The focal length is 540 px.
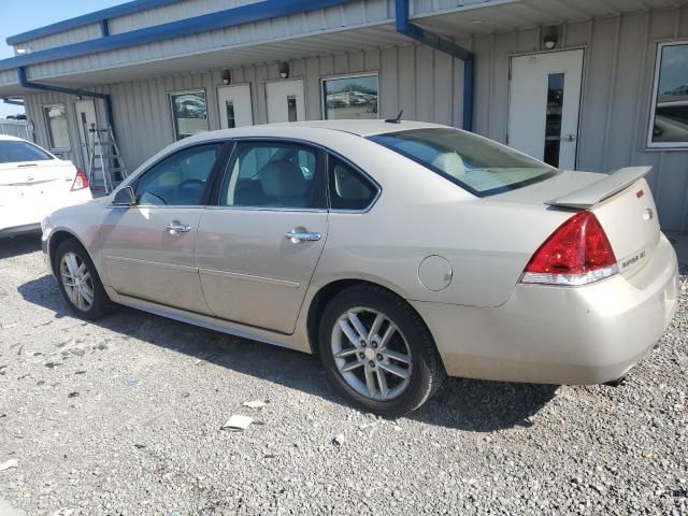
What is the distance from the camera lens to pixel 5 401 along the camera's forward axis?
335 cm

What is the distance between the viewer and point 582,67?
22.2ft

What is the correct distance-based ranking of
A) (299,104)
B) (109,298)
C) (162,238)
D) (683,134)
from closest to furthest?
(162,238), (109,298), (683,134), (299,104)

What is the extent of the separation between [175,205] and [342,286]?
57.9 inches

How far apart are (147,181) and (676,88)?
604cm

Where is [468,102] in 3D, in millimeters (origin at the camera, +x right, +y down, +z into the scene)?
(1738, -2175, 7547)

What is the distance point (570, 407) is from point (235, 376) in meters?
2.01

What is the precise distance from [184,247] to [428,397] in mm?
1857

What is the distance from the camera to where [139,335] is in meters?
4.26

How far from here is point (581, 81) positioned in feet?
22.3

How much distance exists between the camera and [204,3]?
11.2 m

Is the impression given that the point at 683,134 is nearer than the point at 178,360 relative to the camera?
No

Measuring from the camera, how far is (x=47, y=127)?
49.8ft

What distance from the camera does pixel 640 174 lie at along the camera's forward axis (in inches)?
112

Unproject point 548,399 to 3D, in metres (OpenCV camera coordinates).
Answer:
(1.14, 0.79, 3.00)

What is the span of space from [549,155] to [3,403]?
22.1ft

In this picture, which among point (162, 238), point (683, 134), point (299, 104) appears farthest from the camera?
point (299, 104)

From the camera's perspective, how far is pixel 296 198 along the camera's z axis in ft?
10.3

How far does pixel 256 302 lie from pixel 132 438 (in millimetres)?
996

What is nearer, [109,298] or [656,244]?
[656,244]

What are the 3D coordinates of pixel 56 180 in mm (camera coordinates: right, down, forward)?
(-3818, -1035, 7156)

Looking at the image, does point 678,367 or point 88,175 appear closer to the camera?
point 678,367

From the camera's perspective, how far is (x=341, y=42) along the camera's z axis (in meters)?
7.75
